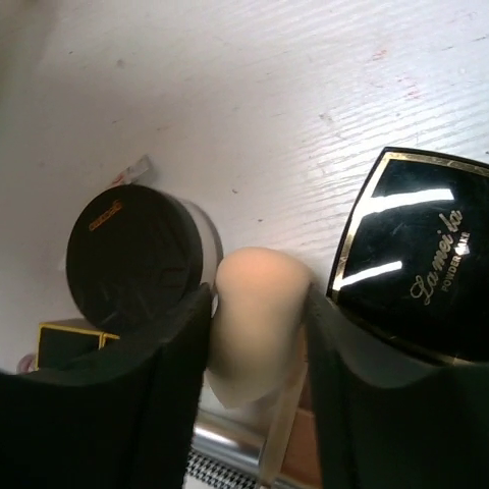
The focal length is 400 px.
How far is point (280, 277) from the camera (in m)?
0.14
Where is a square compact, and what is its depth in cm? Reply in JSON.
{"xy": [450, 255], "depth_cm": 12.7}
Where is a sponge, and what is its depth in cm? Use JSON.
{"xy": [262, 282], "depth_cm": 13.9}
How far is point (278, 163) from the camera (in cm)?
16.9
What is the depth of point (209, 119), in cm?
18.2
